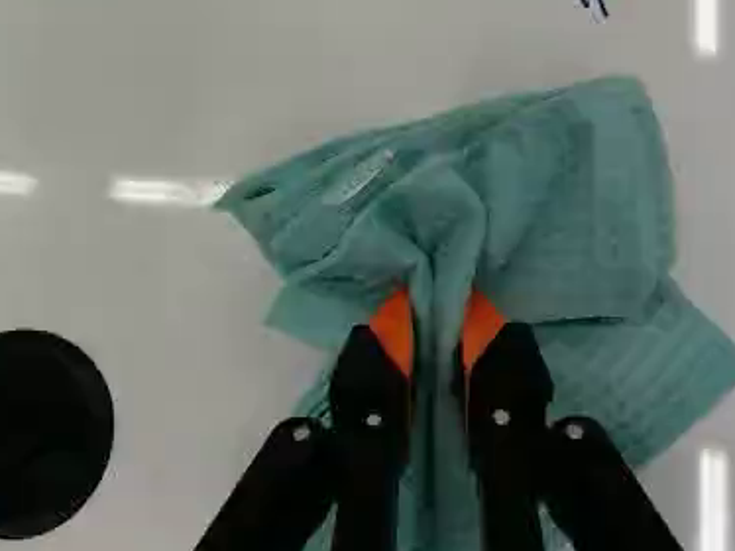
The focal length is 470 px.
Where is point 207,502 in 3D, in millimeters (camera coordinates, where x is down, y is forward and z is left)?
(98, 226, 68)

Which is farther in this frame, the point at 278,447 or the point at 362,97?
the point at 362,97

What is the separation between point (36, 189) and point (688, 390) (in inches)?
12.38

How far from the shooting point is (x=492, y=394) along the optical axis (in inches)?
5.15

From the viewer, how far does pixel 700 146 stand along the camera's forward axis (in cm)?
19.6

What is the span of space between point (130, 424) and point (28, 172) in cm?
13.1

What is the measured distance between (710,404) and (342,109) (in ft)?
0.697

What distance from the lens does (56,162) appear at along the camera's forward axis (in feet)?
0.804

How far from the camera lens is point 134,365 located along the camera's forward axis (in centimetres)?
23.4

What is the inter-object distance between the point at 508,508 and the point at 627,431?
112 millimetres

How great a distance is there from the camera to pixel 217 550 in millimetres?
107

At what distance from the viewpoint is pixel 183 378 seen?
230 millimetres

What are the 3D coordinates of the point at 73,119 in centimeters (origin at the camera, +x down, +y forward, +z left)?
(-7.7, 24.5, 14.3)

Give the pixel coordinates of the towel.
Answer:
(596, 201)

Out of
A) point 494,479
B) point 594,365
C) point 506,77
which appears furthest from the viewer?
point 506,77

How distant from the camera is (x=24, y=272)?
0.244 metres

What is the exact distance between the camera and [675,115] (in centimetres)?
19.9

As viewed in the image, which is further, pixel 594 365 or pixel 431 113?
pixel 431 113
